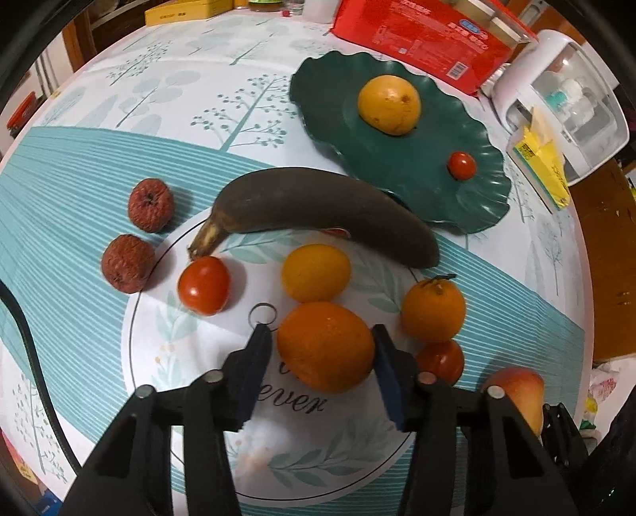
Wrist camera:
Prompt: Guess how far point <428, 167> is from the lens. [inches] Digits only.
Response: 7.3

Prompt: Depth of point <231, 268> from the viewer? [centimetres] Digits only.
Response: 13.3

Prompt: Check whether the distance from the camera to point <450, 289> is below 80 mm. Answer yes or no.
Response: no

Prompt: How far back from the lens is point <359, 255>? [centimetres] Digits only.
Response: 15.2

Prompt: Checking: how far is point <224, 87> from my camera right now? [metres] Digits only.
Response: 0.173

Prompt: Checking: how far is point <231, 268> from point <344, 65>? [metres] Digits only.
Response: 0.240

